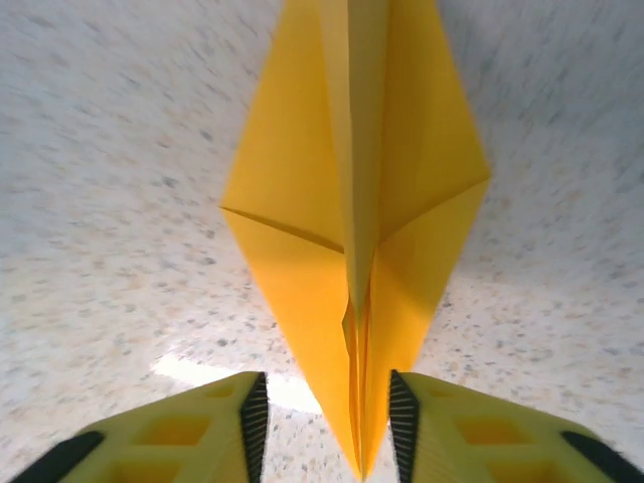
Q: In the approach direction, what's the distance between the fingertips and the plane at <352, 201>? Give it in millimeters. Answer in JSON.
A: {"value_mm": 56}
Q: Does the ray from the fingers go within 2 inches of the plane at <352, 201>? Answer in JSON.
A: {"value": true}
